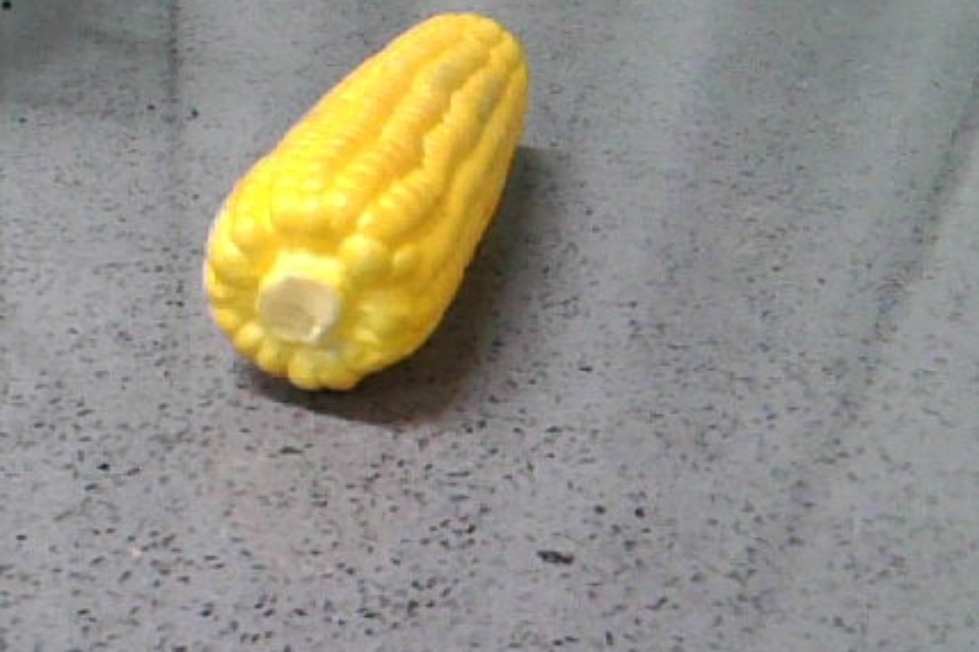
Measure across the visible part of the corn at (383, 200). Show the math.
Real size ≈ 4.7 cm
Edges: (303, 120), (460, 277)
Apparent size = √((460 − 303)² + (277 − 120)²) = 222 px
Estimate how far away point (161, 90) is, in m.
0.366
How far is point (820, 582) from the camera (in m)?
0.200
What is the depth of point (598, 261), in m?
0.292
